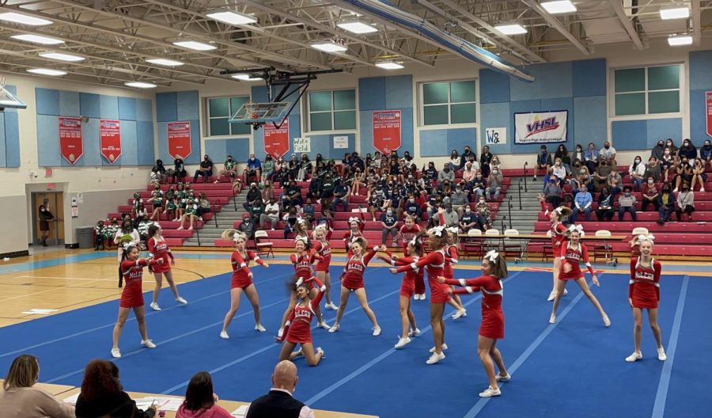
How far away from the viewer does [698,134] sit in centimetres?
2662

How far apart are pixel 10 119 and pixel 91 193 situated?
16.6 feet

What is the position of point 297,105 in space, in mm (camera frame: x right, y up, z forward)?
(-2847, 5055, 33312)

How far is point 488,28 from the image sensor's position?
20.7 m

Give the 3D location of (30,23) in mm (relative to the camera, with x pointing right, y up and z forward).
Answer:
(-8806, 5018, 18406)

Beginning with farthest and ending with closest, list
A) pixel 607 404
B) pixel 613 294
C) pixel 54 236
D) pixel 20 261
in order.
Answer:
1. pixel 54 236
2. pixel 20 261
3. pixel 613 294
4. pixel 607 404

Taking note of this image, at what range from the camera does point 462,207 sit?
24312 millimetres

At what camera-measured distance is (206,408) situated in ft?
17.1

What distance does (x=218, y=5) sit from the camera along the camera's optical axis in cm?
1961

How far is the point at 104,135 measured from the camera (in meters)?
32.9

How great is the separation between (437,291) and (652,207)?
16778 millimetres

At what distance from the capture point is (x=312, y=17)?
21625mm

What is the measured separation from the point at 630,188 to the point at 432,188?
7.46 meters

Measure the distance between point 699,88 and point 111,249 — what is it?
24968mm

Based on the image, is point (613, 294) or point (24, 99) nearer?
point (613, 294)

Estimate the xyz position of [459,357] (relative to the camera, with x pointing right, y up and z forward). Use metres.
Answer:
(1.58, -2.28, 10.44)

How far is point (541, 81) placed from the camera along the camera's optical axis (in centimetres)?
2898

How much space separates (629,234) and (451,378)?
1514 cm

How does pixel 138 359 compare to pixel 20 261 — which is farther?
pixel 20 261

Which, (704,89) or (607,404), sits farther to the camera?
(704,89)

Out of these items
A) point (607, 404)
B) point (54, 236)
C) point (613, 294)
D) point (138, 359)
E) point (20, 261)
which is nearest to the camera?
point (607, 404)

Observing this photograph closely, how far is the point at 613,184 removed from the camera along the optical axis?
2441cm

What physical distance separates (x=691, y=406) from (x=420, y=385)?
10.7ft
